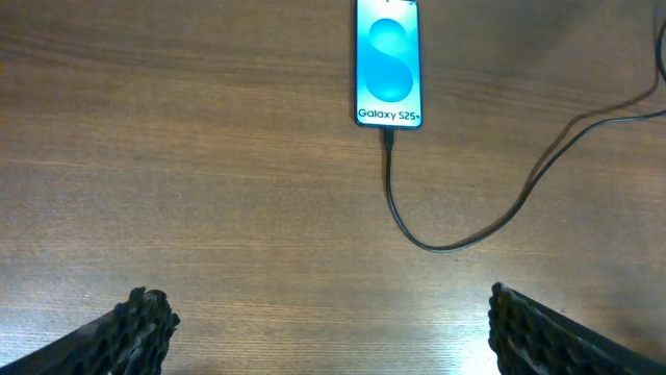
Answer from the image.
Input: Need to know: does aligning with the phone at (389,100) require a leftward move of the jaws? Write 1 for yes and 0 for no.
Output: 0
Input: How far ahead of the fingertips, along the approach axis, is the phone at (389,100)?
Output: 304 mm in the pointing direction.
